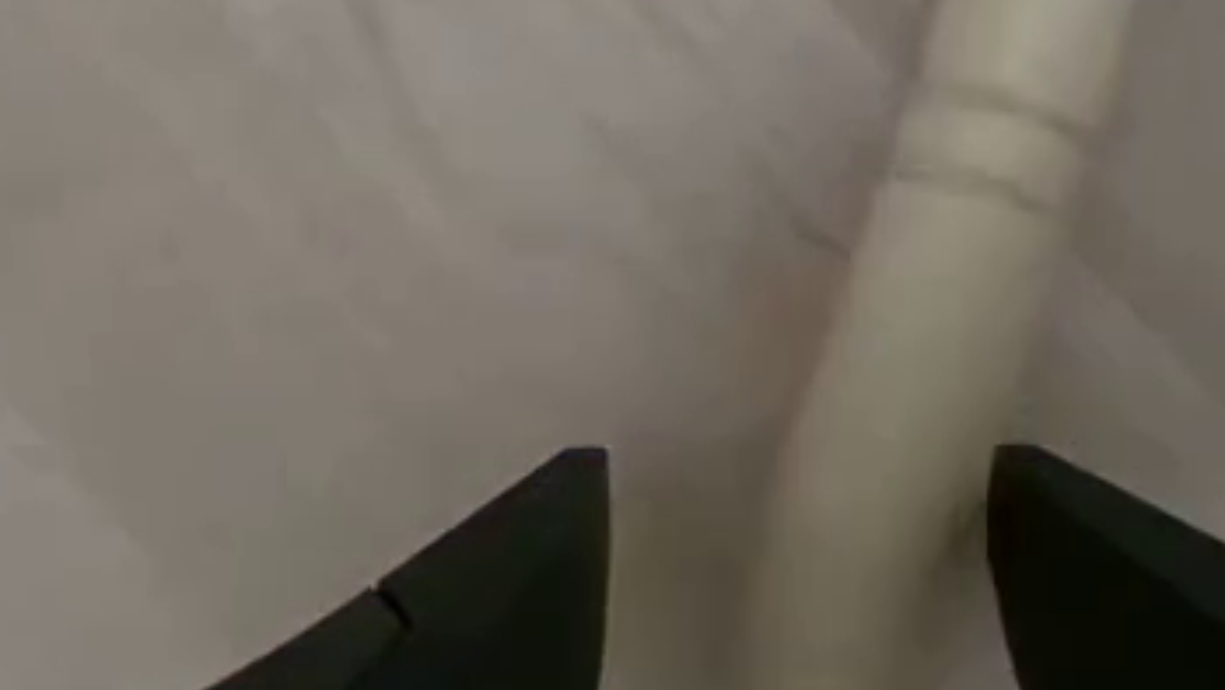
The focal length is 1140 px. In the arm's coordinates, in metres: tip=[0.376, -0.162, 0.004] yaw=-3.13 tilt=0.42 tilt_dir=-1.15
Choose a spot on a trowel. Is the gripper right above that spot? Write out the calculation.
Trowel: at (978, 187)
Spot straight below the gripper: (798, 491)
Offset right in the picture ≈ 0.017 m
Offset up in the picture ≈ 0.030 m
Picture right, in the arm's axes = (cos(yaw), sin(yaw)) = (cos(-3.13), sin(-3.13)) = (-1.000, -0.012)
Picture up, in the arm's axes = (-sin(yaw), cos(yaw)) = (0.012, -1.000)
Move = offset right · picture right + offset up · picture up = 0.017 · (-1.000, -0.012) + 0.030 · (0.012, -1.000) = (-0.017, -0.030) m
Goal = tip + move = (0.376, -0.162) + (-0.017, -0.030) = (0.359, -0.192) m
Length of the move = √((-0.017)² + (-0.030)²) = 0.034 m
Lined up (within 0.02 m)? 0.034 ≥ 0.02, so no
